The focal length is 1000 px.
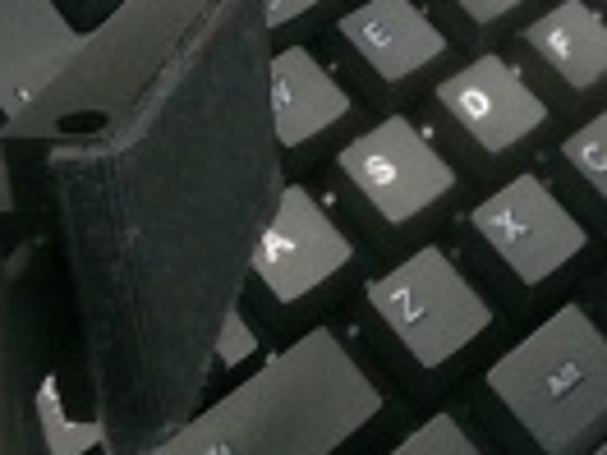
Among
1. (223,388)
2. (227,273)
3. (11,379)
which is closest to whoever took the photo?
(11,379)

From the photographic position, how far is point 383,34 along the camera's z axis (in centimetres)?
15.7

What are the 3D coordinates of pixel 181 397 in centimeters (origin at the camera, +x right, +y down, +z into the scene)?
(-1.0, 1.4, 9.2)

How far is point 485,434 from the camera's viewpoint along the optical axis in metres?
0.137

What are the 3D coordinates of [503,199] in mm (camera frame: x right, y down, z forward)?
(30, -4, 146)

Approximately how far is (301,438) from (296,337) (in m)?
0.015

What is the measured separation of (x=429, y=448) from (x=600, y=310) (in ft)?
0.107

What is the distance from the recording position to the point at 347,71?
0.519 ft

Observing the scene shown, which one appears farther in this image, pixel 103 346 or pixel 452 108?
pixel 452 108

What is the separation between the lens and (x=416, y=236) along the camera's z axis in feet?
0.481

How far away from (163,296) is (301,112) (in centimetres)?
6.9

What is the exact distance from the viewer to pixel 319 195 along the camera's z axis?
0.151 meters

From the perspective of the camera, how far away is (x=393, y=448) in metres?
0.137

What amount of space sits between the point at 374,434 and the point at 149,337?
0.189 feet

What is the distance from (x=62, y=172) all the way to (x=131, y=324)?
0.014 meters

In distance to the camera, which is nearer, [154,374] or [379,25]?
[154,374]

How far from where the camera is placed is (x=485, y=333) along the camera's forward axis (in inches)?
5.46

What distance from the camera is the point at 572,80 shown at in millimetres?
153

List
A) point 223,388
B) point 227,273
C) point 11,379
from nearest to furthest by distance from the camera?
point 11,379 < point 227,273 < point 223,388

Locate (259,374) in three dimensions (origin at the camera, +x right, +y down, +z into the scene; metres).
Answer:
(-0.005, 0.019, 0.137)

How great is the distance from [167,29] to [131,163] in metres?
0.020

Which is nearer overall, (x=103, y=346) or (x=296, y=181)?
(x=103, y=346)

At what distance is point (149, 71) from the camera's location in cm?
8.8
